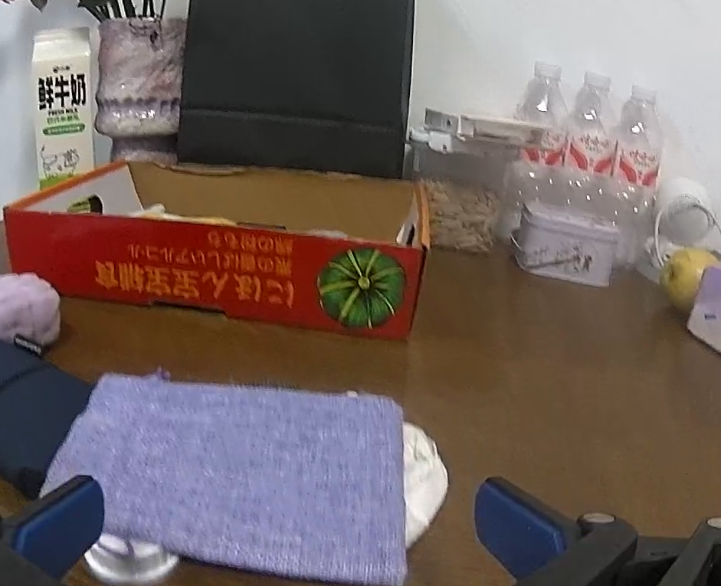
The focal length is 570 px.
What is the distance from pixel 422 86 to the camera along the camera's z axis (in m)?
0.67

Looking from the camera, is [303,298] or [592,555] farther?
[303,298]

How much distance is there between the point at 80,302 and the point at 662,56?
2.276 ft

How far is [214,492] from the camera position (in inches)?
8.04

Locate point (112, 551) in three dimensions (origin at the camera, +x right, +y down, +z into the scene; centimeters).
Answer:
(-8.9, 9.4, 17.8)

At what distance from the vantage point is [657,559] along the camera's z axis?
78 millimetres

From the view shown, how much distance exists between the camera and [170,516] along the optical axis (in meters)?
0.19

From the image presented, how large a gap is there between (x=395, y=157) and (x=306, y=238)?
0.819 ft

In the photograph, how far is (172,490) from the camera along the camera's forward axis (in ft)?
0.65

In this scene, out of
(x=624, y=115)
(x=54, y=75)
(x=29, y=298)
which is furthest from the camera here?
(x=624, y=115)

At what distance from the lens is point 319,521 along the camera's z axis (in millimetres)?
203

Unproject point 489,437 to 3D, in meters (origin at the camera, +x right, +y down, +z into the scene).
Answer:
(0.073, 0.078, 0.302)

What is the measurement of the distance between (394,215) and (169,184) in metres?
0.25

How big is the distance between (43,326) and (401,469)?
235 millimetres

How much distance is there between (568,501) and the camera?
25.7 cm

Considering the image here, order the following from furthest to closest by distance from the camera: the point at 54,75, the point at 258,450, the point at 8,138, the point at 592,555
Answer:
the point at 8,138 → the point at 54,75 → the point at 258,450 → the point at 592,555

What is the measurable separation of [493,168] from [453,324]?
224mm

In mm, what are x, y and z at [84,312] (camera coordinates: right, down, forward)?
(-202, 12, 385)

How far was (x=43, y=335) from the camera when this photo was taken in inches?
12.40

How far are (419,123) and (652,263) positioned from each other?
0.34 meters

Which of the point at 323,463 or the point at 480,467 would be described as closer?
the point at 323,463

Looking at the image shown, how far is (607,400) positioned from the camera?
35.3cm

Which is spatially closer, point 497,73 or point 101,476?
point 101,476
